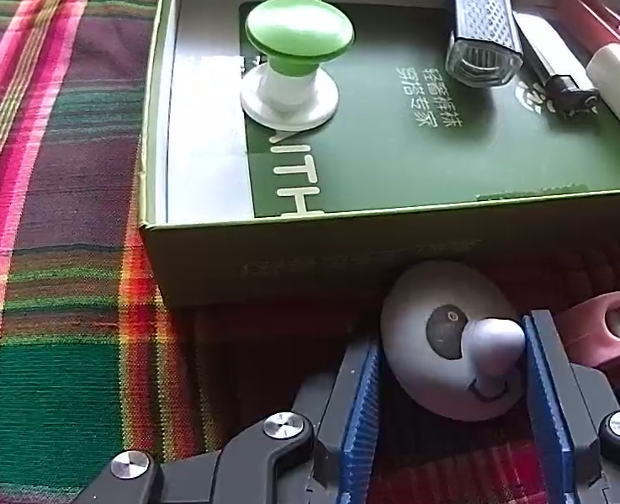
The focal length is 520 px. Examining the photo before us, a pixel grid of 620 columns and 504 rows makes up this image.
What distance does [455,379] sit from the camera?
0.351ft

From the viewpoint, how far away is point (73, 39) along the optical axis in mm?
181

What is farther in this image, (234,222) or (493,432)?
(493,432)

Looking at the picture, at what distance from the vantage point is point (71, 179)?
5.93 inches

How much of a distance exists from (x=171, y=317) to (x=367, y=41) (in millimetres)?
131

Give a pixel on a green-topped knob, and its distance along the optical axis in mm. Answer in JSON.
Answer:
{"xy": [296, 59], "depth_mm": 140}

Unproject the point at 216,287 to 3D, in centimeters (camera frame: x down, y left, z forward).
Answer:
(0.9, 2.3, 12.5)

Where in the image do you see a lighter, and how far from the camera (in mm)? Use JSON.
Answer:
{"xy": [561, 67], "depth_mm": 187}

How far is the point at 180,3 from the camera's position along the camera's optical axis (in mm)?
196

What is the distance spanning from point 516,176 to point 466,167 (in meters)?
0.019

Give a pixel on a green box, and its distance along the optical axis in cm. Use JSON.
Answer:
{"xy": [317, 244], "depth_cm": 11.5}

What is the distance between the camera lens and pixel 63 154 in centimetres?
15.5

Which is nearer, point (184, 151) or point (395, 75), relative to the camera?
point (184, 151)

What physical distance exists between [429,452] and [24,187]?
0.461ft

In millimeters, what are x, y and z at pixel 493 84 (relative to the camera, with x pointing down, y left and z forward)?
(-65, -70, 184)

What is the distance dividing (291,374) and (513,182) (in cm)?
9.9

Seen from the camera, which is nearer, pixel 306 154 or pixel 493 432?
pixel 493 432

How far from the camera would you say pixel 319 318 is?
0.137 metres

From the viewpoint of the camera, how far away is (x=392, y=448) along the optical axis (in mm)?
121

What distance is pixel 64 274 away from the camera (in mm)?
135

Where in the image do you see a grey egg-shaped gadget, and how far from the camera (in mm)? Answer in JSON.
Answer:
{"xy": [443, 336], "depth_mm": 111}
